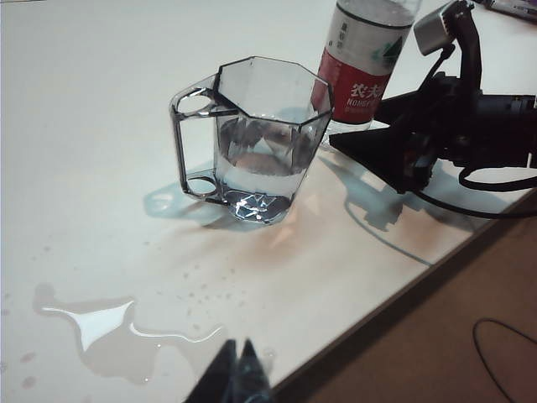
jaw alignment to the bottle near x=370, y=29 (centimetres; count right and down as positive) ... [8.2, -5.2]
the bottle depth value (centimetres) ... 30.3
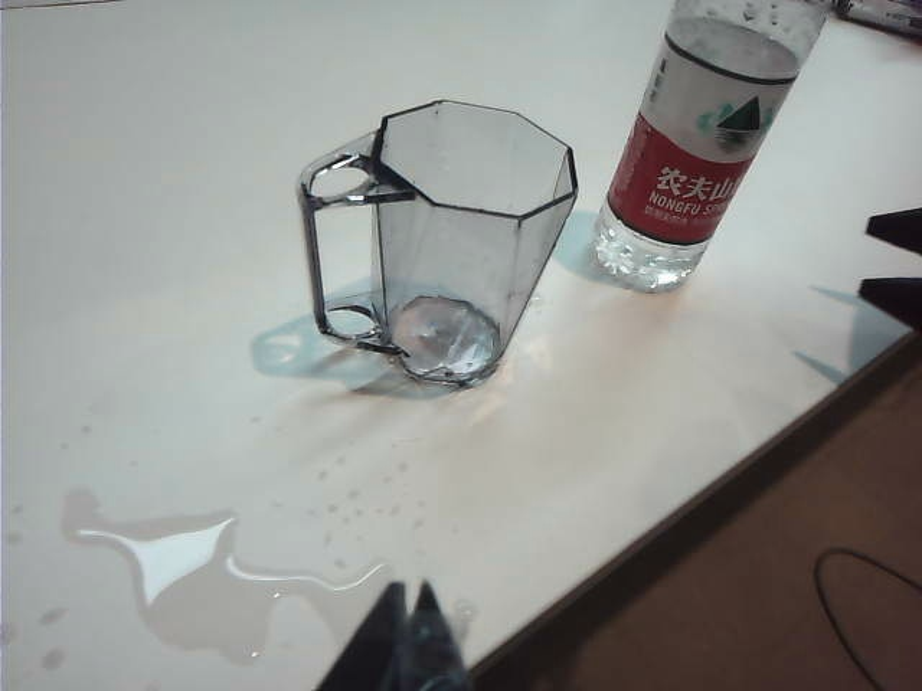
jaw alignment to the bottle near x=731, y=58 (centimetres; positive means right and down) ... [11.7, -5.1]
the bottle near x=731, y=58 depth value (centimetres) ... 28.1
